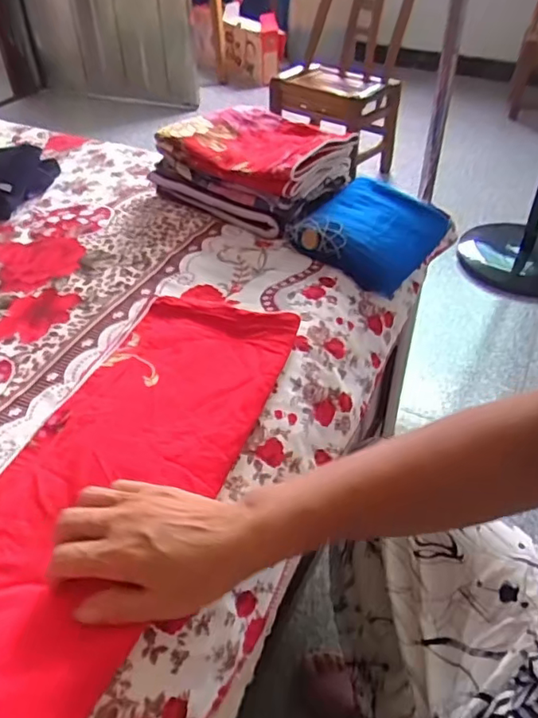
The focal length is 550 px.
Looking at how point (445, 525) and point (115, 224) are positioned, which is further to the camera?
point (115, 224)

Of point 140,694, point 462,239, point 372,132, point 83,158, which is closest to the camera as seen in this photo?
point 140,694

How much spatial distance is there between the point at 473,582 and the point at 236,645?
0.813ft

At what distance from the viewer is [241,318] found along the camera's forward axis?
54.0 centimetres

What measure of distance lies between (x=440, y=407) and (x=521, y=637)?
0.73 m

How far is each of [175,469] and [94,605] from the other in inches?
4.37

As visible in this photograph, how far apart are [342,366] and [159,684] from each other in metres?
0.31

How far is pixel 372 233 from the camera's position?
0.62 m

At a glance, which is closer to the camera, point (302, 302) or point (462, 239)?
point (302, 302)

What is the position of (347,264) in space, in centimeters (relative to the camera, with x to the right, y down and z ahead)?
(8.7, -10.5, 61.7)

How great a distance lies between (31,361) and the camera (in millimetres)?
536

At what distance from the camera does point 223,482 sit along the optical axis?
0.42 m

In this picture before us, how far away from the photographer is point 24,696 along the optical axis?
302 millimetres

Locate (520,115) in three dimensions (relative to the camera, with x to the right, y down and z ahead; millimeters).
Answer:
(904, -875, 1996)

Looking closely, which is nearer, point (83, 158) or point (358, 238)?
point (358, 238)

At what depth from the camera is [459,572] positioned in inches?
20.47

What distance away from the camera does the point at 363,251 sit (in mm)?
613

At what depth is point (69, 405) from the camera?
464mm

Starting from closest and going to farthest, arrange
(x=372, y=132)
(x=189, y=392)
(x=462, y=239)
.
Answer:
(x=189, y=392)
(x=462, y=239)
(x=372, y=132)

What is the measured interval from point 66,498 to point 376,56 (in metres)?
2.35

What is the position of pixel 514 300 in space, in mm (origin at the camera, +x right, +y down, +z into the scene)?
(595, -142, 1343)

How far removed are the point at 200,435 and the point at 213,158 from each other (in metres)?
0.40

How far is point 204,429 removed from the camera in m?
0.44
